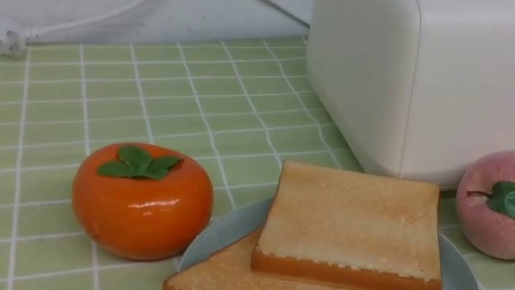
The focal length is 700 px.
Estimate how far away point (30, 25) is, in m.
0.708
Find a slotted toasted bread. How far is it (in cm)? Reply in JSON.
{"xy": [350, 230], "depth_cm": 43.3}
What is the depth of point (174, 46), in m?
0.741
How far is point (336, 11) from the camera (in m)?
0.569
